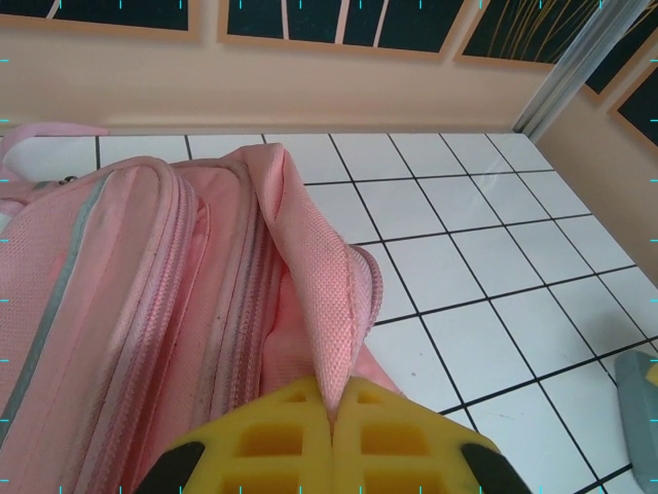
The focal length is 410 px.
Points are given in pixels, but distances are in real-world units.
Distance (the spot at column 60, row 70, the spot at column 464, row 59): 54.0cm.
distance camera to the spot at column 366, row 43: 54.0cm.
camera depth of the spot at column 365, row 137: 60.9cm.
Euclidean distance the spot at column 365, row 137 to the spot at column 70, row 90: 38.2cm.
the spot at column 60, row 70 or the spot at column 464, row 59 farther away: The spot at column 464, row 59.
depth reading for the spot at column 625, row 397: 43.7cm.
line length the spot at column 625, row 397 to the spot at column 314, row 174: 43.8cm.
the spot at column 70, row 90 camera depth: 46.2cm.
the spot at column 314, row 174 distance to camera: 53.1cm.
